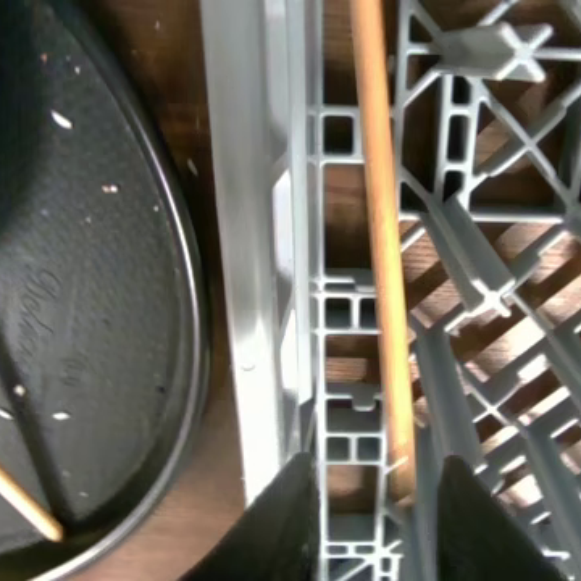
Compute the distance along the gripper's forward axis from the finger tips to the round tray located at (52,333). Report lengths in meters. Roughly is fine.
0.12
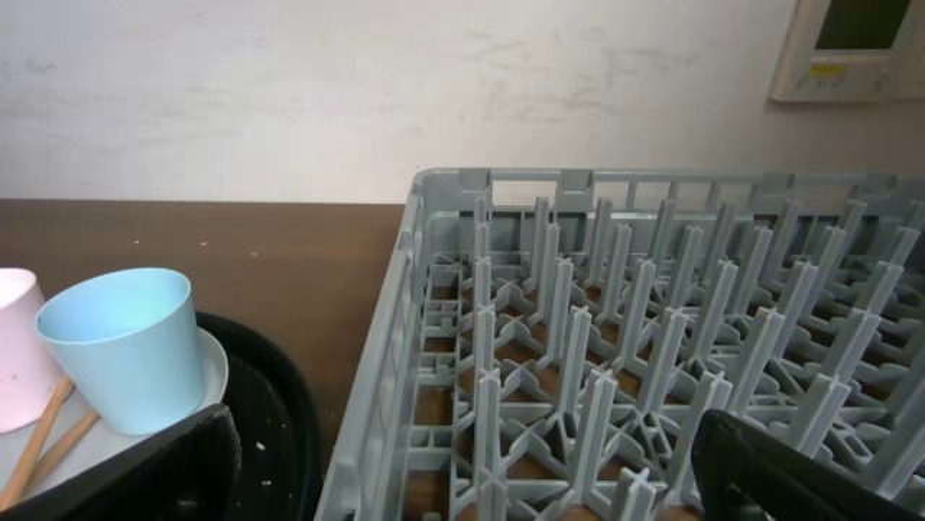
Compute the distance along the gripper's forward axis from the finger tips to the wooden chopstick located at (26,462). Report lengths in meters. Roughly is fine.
0.11
